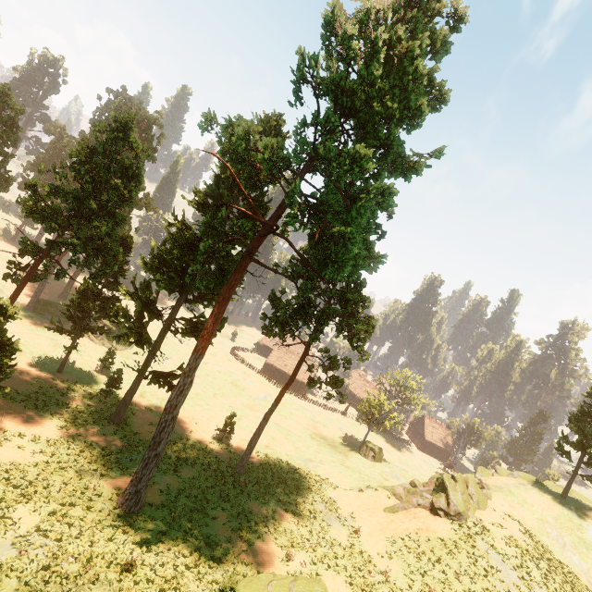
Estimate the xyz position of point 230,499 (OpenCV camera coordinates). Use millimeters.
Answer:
(-5208, 16290, 23641)

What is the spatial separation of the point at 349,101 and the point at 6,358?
27054mm

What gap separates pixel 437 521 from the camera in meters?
25.0

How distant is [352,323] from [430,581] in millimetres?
19009

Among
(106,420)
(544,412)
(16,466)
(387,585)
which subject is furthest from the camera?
(544,412)

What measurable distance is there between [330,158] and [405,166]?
20.7 ft

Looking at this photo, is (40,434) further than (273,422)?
No

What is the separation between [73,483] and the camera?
19.0m

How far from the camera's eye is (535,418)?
2913 inches

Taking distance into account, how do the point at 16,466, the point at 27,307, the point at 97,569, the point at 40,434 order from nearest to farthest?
the point at 97,569
the point at 16,466
the point at 40,434
the point at 27,307

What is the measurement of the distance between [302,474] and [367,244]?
25.7m

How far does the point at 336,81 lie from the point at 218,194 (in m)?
14.3

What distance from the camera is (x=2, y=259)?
52.0 m

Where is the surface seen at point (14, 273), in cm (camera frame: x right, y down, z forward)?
(-2260, -182, 2375)

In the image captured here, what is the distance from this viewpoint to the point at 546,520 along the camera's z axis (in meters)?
28.4

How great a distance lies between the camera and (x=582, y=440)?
3120 centimetres

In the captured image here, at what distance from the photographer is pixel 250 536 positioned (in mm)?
20547

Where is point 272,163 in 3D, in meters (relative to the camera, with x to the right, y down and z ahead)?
(-1.70, -9.57, 21.34)

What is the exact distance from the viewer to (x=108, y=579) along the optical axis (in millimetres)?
13570

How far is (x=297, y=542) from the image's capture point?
21.8m

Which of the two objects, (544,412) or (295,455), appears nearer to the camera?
(295,455)

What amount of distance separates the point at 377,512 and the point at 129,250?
3694cm

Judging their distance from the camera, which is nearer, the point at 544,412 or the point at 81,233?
the point at 81,233
